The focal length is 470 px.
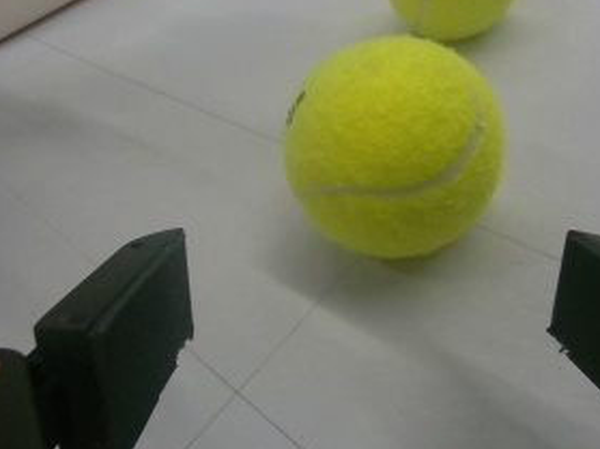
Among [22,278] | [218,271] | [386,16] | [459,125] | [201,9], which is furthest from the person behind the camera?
[201,9]

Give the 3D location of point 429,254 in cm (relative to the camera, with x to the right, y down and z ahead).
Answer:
(4.4, 1.0, 15.6)

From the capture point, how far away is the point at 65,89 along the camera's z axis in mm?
298

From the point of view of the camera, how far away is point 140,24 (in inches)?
13.52

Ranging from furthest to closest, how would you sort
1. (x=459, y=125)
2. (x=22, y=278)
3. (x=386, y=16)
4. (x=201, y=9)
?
(x=201, y=9) > (x=386, y=16) > (x=22, y=278) > (x=459, y=125)

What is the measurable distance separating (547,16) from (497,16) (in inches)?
1.78

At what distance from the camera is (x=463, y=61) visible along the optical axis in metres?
0.127

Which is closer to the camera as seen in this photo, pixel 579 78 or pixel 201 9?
pixel 579 78

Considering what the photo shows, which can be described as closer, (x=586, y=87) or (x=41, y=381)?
(x=41, y=381)

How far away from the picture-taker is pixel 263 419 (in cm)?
13.2

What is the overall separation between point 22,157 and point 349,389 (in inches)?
8.58

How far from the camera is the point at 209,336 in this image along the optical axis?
15.4cm

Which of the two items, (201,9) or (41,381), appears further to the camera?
(201,9)

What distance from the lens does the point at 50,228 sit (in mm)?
210

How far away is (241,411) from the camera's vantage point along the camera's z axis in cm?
13.5

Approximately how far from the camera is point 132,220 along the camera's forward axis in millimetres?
202

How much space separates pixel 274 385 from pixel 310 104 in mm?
82

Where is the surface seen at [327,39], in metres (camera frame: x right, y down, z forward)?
(0.017, -0.107, 0.272)

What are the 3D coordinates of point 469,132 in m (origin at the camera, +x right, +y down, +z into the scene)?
(0.043, -0.023, 0.116)

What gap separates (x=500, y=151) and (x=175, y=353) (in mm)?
98

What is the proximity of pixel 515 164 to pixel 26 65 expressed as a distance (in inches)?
12.78

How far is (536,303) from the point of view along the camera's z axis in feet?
0.446

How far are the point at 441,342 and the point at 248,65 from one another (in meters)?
0.199
